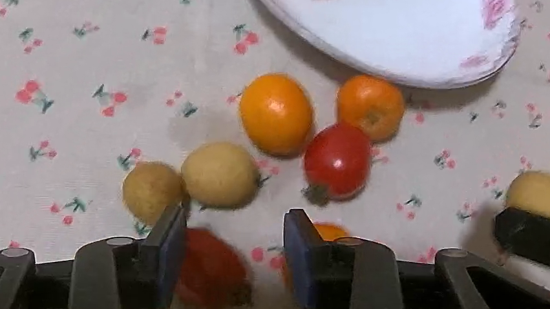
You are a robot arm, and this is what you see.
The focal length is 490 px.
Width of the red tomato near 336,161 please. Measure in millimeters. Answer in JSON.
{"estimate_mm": 30}
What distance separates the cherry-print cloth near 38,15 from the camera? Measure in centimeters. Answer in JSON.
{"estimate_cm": 23.6}
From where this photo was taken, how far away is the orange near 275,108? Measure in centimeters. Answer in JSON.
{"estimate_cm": 20.7}
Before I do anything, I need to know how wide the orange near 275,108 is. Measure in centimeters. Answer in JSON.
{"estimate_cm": 3.2}
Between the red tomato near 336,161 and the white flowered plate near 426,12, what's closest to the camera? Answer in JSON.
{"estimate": "red tomato"}
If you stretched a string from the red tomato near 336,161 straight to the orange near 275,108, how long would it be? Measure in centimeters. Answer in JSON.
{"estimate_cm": 3.5}
